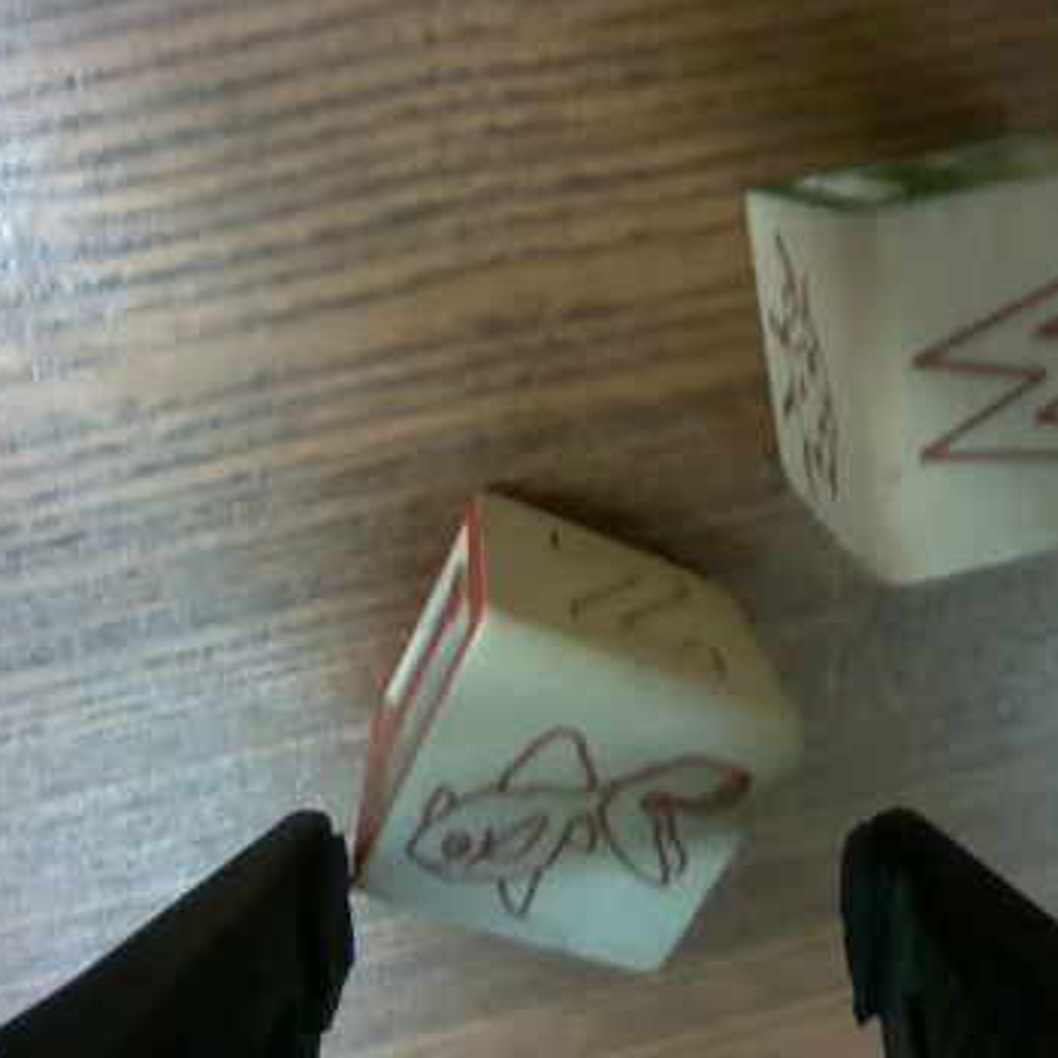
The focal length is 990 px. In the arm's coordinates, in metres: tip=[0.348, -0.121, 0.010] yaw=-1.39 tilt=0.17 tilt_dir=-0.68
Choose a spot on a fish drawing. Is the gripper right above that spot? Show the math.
Fish drawing: pixel (494, 835)
Where the gripper would land: (603, 863)
Gap right in the image ~ -0.011 m
Gap up in the image ~ 0.009 m
Image right, in the arm's axes = (cos(yaw), sin(yaw)) = (cos(-1.39), sin(-1.39)) = (0.180, -0.984)
Image up, in the arm's axes = (-sin(yaw), cos(yaw)) = (0.984, 0.180)
Move = gap right * image right + gap up * image up = -0.011 * (0.180, -0.984) + 0.009 * (0.984, 0.180) = (0.007, 0.012) m
New position = tip + move = (0.348, -0.121) + (0.007, 0.012) = (0.355, -0.109) m
Distance to move = sqrt(0.007**2 + 0.012**2) = 0.014 m
Lined up (within 0.02 m)? 0.014 < 0.02, so yes
